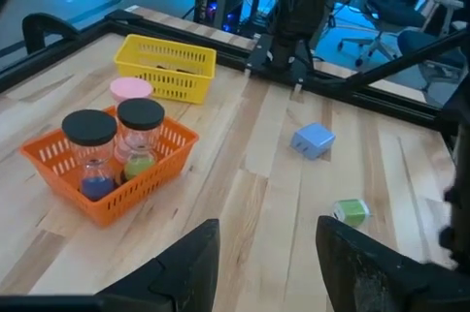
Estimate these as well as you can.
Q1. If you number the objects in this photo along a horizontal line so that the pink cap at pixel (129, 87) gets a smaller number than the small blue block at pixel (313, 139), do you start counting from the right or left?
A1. Left.

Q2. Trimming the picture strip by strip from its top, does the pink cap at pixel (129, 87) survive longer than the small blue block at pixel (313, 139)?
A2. No.

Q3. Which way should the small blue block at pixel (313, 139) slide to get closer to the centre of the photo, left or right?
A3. Left.

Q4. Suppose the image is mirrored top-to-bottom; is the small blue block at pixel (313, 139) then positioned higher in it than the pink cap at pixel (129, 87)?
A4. Yes.

